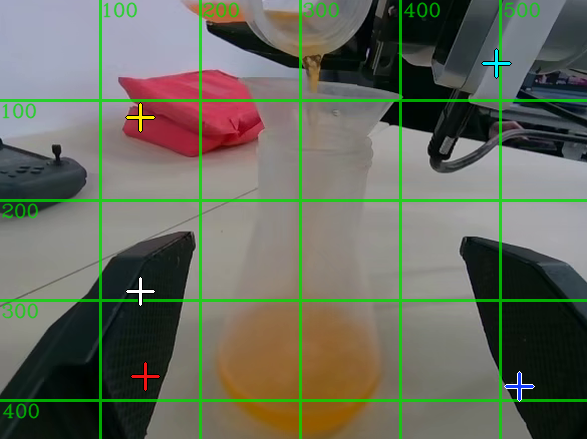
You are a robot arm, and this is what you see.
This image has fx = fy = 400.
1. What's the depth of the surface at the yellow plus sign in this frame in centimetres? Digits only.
62.8
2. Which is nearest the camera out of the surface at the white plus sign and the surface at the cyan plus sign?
surface at the white plus sign
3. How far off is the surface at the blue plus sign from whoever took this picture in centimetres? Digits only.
7.4
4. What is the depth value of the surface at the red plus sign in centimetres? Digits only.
7.0
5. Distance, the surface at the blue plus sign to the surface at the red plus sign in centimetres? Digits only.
7.0
